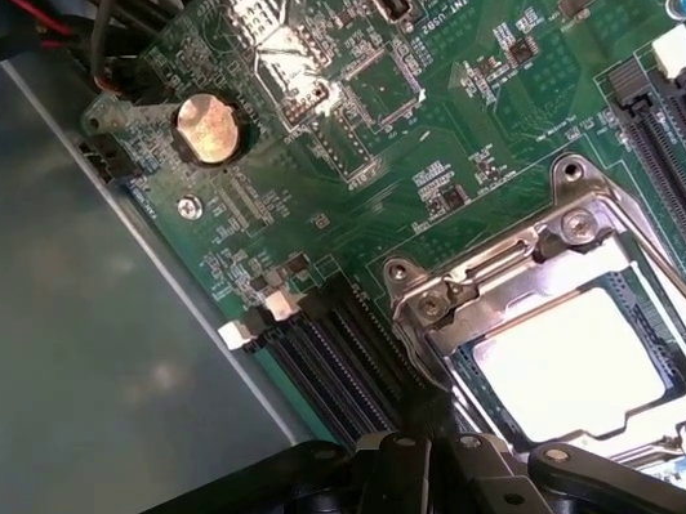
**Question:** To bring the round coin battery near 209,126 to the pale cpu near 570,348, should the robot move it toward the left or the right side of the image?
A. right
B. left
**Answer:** A

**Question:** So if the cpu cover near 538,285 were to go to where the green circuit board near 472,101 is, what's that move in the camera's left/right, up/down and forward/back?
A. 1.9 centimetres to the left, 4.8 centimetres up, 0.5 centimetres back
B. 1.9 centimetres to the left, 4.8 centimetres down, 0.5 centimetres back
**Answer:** A

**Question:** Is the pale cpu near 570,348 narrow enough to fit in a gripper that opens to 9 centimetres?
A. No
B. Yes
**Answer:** B

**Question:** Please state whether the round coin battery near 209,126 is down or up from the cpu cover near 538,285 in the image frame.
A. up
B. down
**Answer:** A

